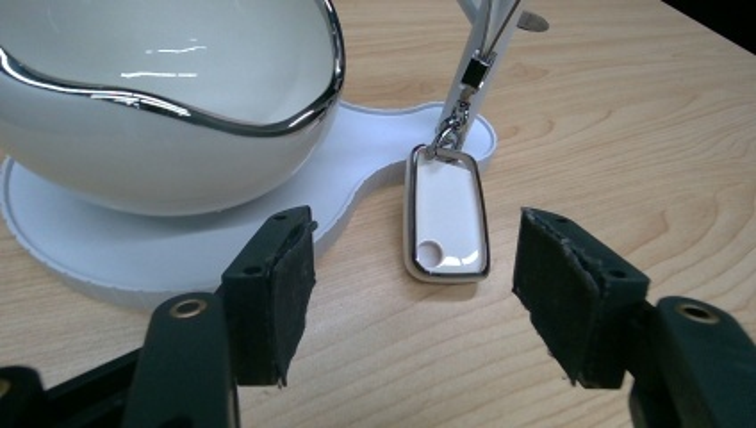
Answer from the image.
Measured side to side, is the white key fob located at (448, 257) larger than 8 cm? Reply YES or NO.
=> NO.
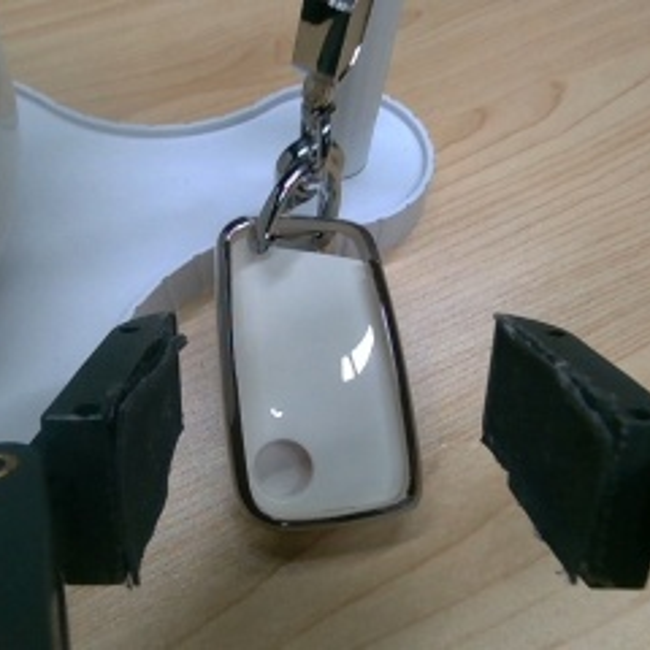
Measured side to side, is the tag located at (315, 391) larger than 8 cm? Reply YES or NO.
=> NO.
